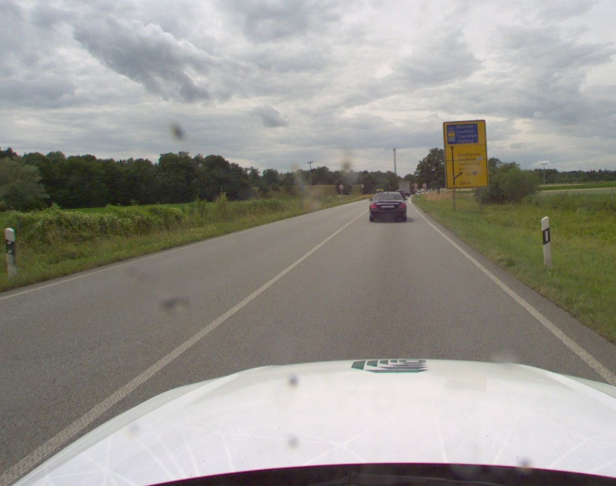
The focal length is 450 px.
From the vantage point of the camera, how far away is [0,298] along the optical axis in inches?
319

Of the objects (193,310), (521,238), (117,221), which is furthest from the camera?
(117,221)

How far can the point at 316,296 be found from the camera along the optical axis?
7.05 metres

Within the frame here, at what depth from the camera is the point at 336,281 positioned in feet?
25.9

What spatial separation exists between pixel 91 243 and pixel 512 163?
33064mm

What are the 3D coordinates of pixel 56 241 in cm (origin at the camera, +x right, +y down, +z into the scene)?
(-681, -14, 1410)

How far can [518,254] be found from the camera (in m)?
9.37

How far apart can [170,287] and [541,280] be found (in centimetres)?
602

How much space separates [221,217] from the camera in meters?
30.4

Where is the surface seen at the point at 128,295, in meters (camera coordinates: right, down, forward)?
(-2.69, 0.74, 7.78)

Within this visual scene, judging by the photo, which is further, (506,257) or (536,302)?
(506,257)

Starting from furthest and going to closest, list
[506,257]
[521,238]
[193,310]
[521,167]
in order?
[521,167], [521,238], [506,257], [193,310]

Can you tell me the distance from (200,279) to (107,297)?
1.55m

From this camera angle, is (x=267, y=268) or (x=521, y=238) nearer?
(x=267, y=268)

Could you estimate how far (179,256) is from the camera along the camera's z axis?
12183 mm

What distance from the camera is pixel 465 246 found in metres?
11.8

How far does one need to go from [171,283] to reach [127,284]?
776 mm

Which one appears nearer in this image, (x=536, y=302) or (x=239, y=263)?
(x=536, y=302)

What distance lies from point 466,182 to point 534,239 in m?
17.8

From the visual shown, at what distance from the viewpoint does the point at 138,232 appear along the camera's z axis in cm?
1807

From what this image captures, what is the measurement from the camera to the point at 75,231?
1717cm

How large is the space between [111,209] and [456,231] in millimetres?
13946

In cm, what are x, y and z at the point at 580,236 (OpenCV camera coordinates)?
(909, -15, 1399)
